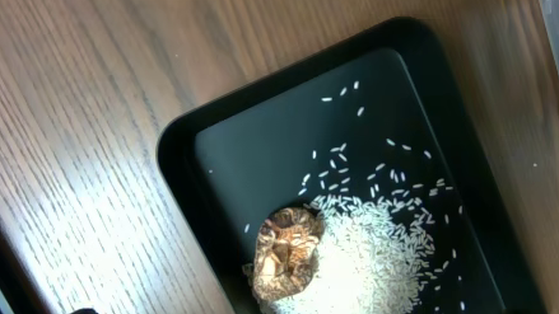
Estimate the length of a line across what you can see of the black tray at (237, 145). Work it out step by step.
Physical size ≈ 19.4 cm
Edge pixels: (235, 309), (496, 188)
Size in the image = sqrt((496 - 235)^2 + (309 - 188)^2) = 288 px
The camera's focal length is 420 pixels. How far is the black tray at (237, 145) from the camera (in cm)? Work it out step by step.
Depth = focal length * physical size / size in the image = 420 * 19.4 / 288 = 28.3 cm
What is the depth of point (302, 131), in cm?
28.8
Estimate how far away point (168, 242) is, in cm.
29.0
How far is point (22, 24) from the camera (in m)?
0.26
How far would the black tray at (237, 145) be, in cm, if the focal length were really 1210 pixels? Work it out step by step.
Depth = focal length * physical size / size in the image = 1210 * 19.4 / 288 = 81.5 cm
